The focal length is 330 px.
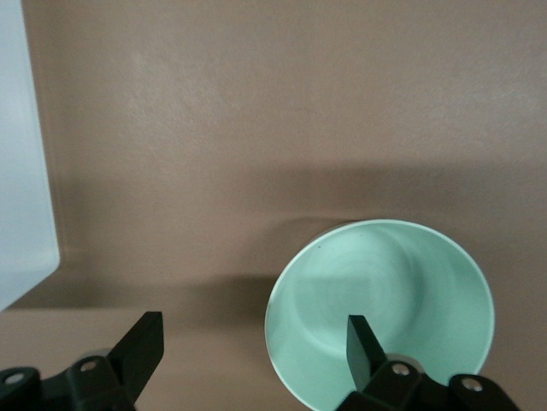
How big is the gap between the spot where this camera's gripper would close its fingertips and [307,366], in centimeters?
5.7

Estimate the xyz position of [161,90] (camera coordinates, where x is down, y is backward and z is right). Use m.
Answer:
(-0.070, -0.193, -0.067)

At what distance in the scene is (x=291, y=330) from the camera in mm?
208

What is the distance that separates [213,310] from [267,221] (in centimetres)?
7.0

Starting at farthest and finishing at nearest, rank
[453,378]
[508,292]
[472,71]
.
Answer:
[508,292] > [472,71] > [453,378]

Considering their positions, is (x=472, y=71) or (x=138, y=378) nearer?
(x=138, y=378)

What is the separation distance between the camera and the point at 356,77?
0.192m

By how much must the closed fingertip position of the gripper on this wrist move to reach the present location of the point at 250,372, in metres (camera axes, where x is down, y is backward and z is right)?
(0.050, -0.064, -0.007)

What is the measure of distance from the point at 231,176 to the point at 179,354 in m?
0.127

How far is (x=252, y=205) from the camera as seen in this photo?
8.11 inches

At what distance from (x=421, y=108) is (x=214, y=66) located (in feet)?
0.406

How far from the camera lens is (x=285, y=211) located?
0.207 metres

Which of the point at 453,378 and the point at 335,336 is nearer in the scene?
the point at 453,378

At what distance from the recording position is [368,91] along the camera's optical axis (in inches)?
7.61

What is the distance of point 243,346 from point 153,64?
0.186 m

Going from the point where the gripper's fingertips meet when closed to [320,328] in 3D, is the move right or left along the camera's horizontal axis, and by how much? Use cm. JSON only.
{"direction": "right", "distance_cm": 4.0}

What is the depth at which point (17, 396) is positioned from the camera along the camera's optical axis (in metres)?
0.092

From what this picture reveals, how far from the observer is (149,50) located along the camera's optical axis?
18.9 centimetres

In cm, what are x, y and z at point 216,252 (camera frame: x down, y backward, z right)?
(2.7, -21.2, -3.8)

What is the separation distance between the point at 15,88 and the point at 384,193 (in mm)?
217

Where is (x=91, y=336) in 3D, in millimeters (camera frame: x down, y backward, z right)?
(86, -223, -125)

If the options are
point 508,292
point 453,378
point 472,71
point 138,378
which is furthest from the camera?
point 508,292

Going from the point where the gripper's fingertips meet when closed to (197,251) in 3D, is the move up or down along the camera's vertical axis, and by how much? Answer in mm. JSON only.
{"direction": "up", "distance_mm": 35}

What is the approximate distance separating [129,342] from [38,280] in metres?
0.111

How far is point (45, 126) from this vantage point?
0.646ft

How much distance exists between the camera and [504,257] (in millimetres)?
212

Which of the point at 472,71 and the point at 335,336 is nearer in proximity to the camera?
the point at 472,71
